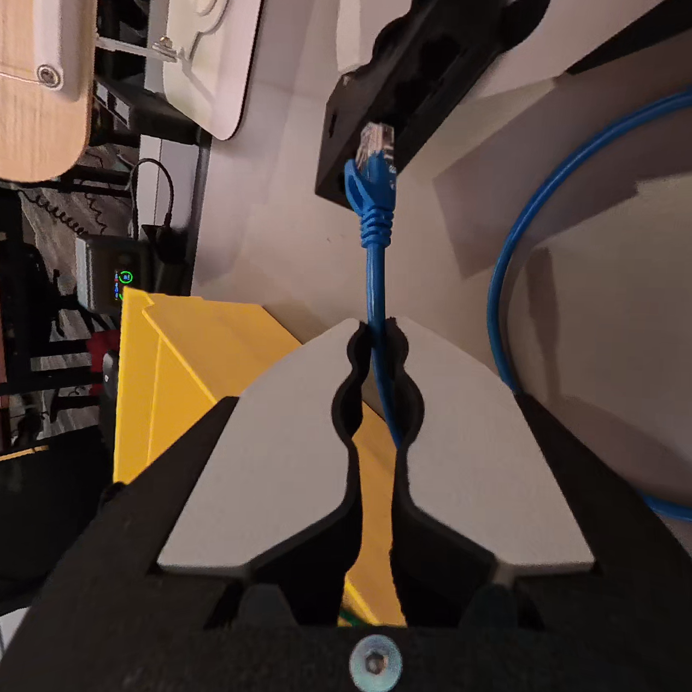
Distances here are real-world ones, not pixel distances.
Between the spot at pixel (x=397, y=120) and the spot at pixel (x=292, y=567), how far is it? 5.5 in
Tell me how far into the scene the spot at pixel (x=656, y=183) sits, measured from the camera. 6.3 in
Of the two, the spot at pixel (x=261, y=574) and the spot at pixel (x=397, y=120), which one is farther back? The spot at pixel (x=397, y=120)
